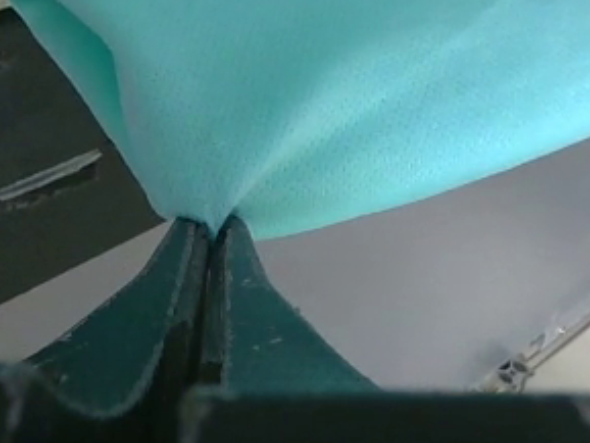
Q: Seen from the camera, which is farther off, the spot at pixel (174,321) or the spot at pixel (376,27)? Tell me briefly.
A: The spot at pixel (376,27) is further away.
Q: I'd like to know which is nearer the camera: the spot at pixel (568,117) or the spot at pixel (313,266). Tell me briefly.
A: Pretty sure it's the spot at pixel (568,117).
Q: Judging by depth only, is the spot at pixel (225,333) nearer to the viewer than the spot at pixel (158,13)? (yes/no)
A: Yes.
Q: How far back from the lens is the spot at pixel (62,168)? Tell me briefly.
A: About 30.9 cm from the camera.
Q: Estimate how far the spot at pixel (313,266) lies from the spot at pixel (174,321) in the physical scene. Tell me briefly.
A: It comes to 38.3 cm.
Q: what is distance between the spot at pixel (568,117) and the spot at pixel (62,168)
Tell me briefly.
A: Around 19.6 cm.
